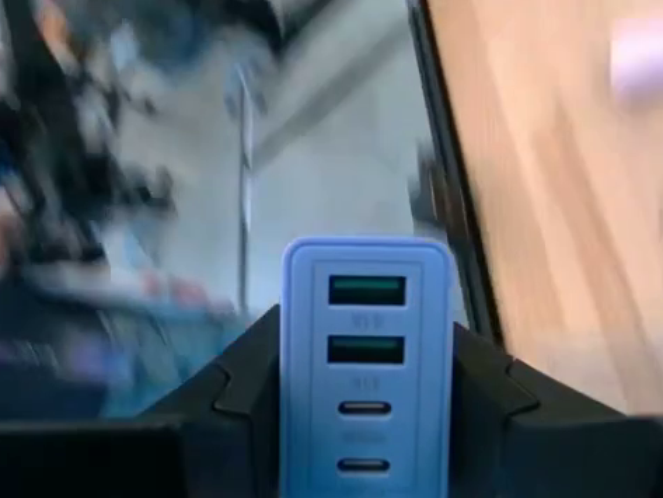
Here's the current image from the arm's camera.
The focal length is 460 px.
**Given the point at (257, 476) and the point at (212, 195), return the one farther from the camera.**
The point at (212, 195) is further.

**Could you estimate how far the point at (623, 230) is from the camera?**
About 12.9 inches from the camera.

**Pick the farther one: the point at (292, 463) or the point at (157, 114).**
The point at (157, 114) lies farther out.

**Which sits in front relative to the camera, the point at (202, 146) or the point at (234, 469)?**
Pretty sure it's the point at (234, 469).

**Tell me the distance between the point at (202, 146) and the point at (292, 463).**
Around 118.6 inches.

